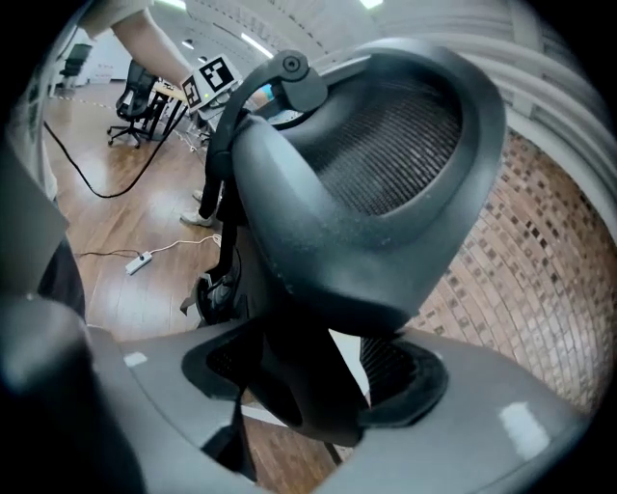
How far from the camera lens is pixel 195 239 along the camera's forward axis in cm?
115.1

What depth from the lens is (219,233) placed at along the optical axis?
4.633ft

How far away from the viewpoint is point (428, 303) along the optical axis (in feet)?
1.965

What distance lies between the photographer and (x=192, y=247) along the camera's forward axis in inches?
42.72

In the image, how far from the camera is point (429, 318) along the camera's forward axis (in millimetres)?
574

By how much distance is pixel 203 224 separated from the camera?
128.9cm

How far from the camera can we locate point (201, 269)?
1.047m

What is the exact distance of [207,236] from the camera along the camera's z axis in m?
1.274

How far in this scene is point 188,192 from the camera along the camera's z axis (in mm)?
1394

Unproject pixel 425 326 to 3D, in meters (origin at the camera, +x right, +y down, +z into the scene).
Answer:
(0.589, 0.411, 0.575)
